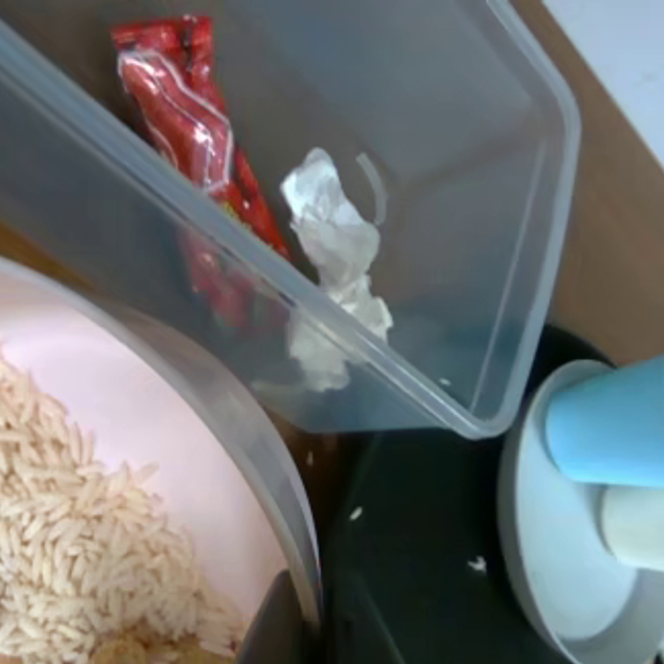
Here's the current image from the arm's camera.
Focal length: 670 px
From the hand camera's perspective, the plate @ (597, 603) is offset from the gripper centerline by 23.6 cm down.
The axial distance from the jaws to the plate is 23.1 cm.
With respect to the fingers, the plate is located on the right.
